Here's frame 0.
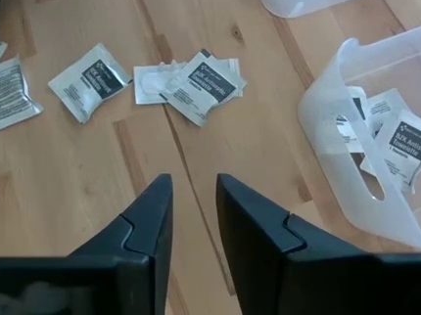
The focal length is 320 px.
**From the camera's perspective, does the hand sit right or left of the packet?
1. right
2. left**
1.

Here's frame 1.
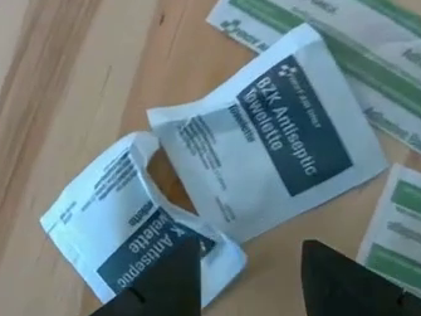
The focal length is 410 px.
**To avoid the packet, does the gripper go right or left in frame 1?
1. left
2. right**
2.

